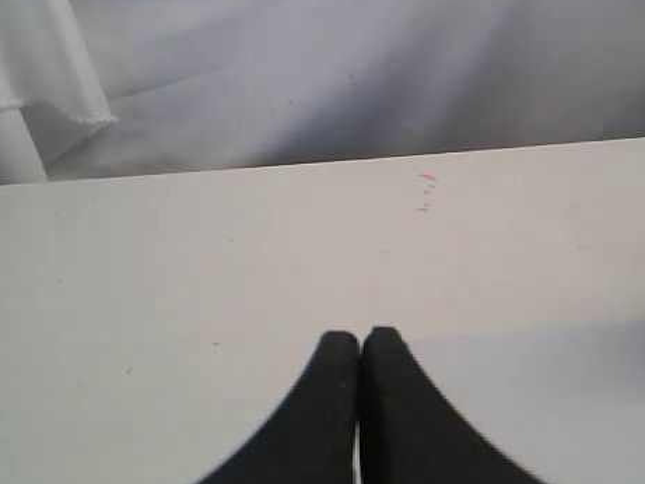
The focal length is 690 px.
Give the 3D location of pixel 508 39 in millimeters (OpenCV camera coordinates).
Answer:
(221, -240, 805)

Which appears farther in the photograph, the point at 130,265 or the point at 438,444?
the point at 130,265

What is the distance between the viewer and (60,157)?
86.1 cm

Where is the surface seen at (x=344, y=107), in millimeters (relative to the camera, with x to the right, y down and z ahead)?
(27, -162, 820)

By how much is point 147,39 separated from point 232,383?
1.684ft

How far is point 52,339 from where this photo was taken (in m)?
0.483

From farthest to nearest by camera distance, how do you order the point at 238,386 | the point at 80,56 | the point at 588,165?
the point at 80,56, the point at 588,165, the point at 238,386

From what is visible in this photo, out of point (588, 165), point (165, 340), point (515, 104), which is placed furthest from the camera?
point (515, 104)

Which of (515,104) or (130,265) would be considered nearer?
(130,265)

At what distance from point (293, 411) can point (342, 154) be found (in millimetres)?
772

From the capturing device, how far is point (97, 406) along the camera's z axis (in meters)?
0.421

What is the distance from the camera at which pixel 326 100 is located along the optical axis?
81.6 cm

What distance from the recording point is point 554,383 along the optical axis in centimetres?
40.1

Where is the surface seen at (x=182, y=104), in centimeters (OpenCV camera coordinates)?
(-16.7, -16.5, 83.0)

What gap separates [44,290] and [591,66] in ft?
2.155

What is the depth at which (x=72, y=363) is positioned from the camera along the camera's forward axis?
45.9cm

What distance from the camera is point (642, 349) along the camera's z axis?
422 mm

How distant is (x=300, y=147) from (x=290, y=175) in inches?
5.96

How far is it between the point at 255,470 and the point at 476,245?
49.2 cm

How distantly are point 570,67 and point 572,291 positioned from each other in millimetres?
440

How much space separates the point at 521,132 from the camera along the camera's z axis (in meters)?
0.859

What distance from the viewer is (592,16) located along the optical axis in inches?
31.37
